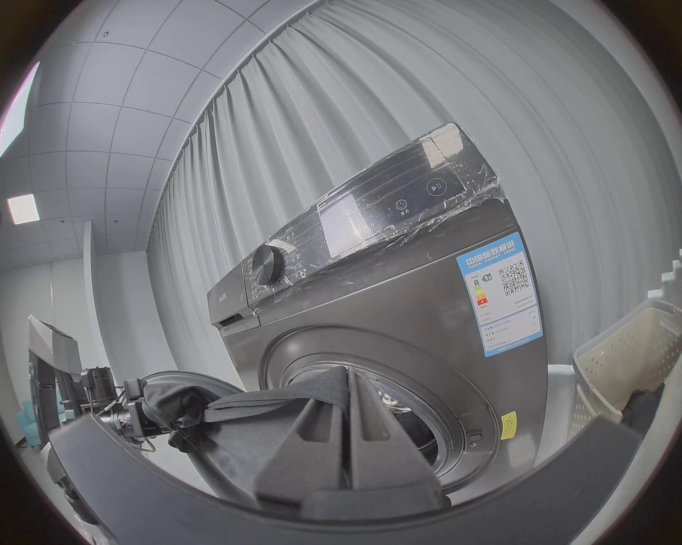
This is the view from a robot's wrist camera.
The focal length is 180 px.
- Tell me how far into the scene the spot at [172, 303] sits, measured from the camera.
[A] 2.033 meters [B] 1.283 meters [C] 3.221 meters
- [A]
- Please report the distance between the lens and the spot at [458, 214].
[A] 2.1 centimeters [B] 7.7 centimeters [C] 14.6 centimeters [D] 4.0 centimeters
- [C]
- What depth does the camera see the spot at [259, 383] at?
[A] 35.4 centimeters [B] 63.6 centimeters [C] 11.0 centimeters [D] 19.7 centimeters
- [A]
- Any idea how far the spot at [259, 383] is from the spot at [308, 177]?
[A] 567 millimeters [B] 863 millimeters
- [B]
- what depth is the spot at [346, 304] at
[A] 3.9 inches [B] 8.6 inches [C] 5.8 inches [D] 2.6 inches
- [B]
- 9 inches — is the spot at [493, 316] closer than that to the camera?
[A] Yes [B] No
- [A]
